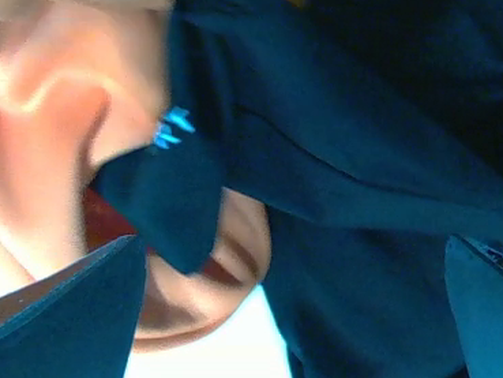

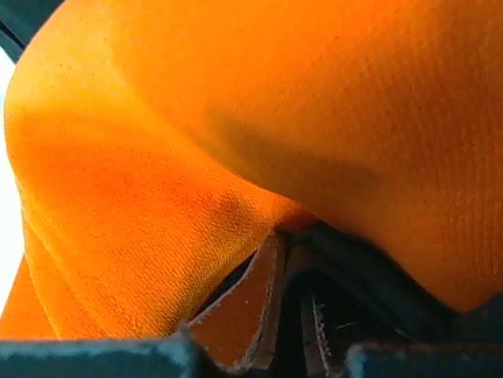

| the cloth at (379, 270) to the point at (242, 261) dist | 3.9 cm |
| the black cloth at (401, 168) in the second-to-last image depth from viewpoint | 16.4 cm |
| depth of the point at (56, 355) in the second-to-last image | 10.0 cm |
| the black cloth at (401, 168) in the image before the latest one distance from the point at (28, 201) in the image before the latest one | 14.4 cm |
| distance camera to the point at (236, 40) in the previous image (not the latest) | 16.4 cm |
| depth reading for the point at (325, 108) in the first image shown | 16.3 cm |
